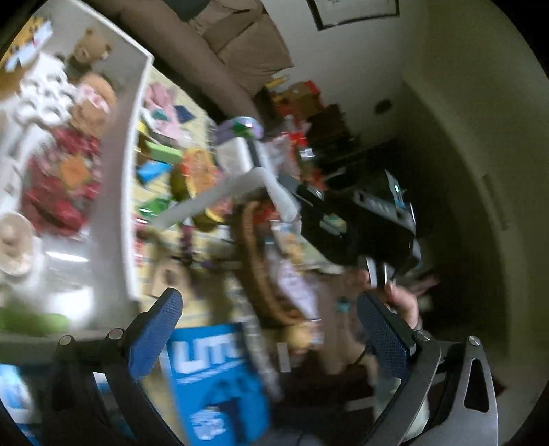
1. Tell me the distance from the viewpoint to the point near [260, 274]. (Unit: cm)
39.8
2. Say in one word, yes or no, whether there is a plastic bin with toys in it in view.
Yes
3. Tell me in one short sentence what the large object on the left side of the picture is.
It is a pale plastic bin holding plush toys and other small items.
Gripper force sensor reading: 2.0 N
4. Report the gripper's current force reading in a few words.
2.0 N
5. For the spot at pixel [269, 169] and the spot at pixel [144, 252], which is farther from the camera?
spot at pixel [269, 169]
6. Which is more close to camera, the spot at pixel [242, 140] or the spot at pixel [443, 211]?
spot at pixel [242, 140]
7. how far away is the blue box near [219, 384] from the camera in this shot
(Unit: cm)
20.0
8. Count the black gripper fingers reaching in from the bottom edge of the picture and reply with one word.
Two
